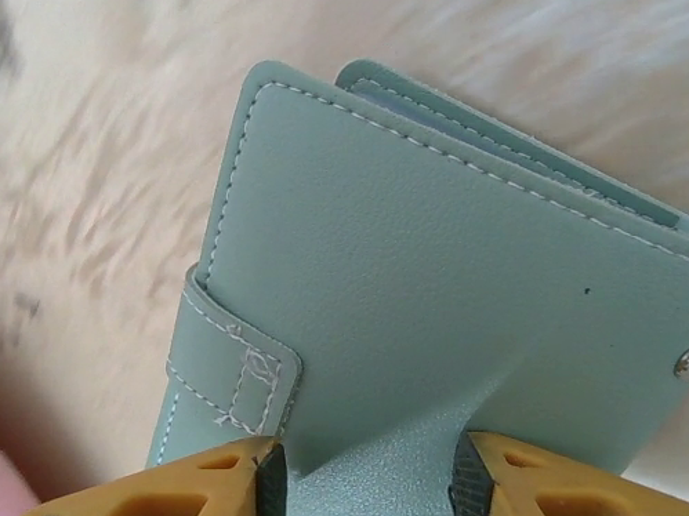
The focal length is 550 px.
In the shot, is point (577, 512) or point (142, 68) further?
point (142, 68)

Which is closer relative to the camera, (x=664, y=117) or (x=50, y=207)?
(x=664, y=117)

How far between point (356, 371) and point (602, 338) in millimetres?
39

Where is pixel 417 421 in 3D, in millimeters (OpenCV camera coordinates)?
(13, 28, 92)

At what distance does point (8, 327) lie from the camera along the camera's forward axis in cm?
18.0

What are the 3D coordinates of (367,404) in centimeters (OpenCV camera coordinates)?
(0.4, 2.5, 9.3)

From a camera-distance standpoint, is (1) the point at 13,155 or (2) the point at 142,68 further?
(1) the point at 13,155

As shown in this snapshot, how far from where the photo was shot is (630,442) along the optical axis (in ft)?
0.280

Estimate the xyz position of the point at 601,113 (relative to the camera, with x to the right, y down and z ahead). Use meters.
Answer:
(0.041, -0.023, 0.084)

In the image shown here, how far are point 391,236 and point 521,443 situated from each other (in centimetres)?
3.9

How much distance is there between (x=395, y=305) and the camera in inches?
3.43

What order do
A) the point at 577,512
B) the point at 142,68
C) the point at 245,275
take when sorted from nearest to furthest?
the point at 577,512
the point at 245,275
the point at 142,68

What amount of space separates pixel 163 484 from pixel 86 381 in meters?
0.106

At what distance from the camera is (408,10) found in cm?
9.5

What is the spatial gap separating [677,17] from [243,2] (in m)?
0.079

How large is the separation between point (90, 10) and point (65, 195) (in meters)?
0.049

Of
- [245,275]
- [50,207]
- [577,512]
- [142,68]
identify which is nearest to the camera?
[577,512]

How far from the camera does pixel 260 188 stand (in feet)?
0.286

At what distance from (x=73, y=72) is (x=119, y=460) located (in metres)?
0.111

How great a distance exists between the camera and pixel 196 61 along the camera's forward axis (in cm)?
12.0

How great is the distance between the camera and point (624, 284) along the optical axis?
0.077 meters

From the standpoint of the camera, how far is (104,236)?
147mm

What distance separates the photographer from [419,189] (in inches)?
3.20
